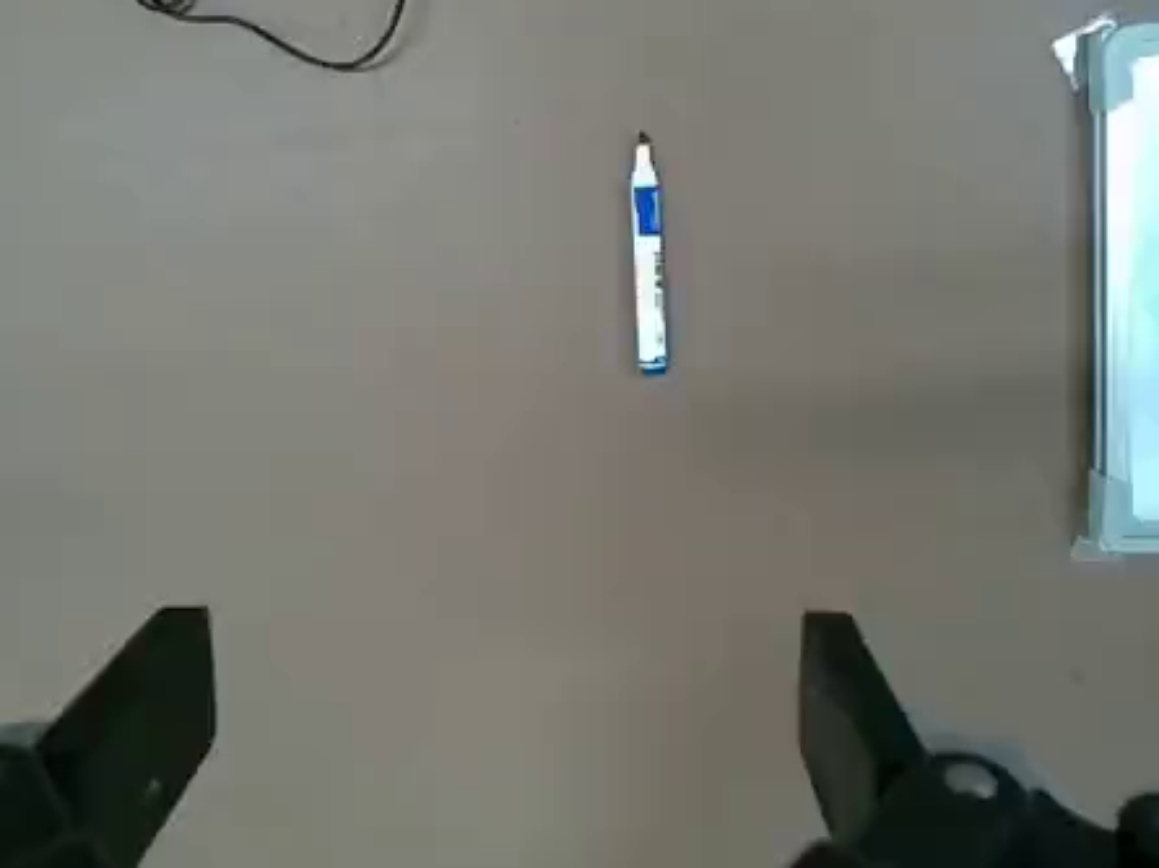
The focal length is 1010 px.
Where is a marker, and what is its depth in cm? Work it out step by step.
Position in the image: (645, 183)
Opposite edges: (643, 133), (652, 372)
Apparent size = √((652 − 643)² + (372 − 133)²) = 239 px
Physical size ≈ 13.5 cm
Depth = focal length × physical size / apparent size = 1010 × 13.5 / 239 = 57.1 cm
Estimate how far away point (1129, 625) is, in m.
0.590
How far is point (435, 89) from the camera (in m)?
0.578
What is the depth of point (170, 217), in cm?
59.4
